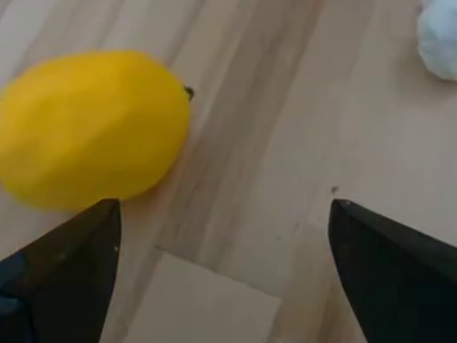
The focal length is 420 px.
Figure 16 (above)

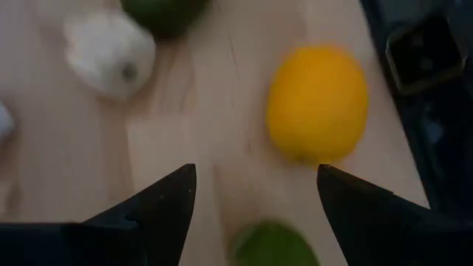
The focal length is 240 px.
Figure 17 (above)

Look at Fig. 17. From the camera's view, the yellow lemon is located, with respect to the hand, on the right.
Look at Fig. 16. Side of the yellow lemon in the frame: left.
